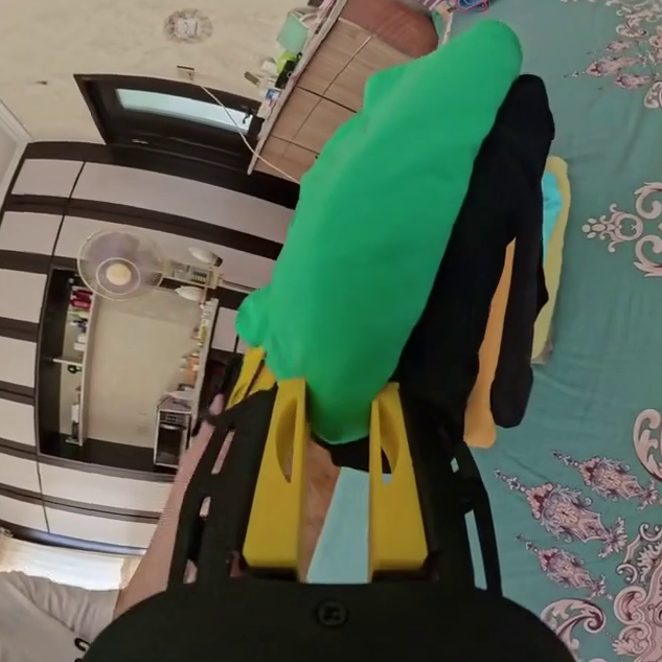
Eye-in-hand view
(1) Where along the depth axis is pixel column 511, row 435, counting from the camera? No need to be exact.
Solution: Approx. 0.3m.
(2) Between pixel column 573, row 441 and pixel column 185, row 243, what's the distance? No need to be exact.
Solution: Approx. 2.6m.
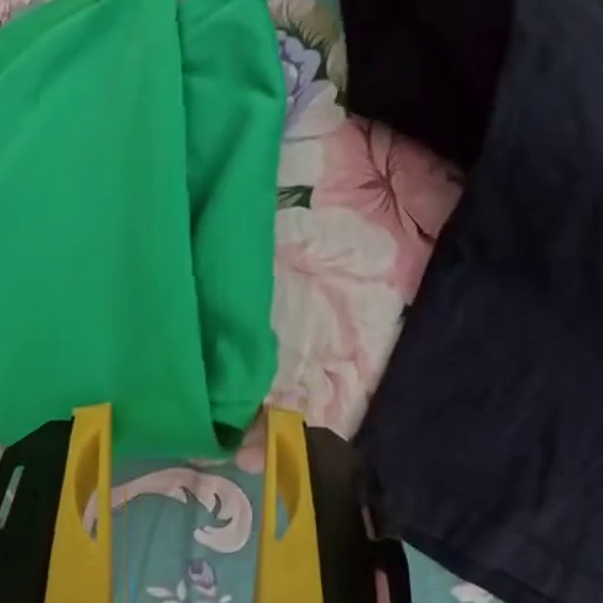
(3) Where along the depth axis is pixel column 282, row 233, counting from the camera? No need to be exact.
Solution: Approx. 0.2m.
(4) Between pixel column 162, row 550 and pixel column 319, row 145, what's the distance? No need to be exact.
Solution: Approx. 0.2m.
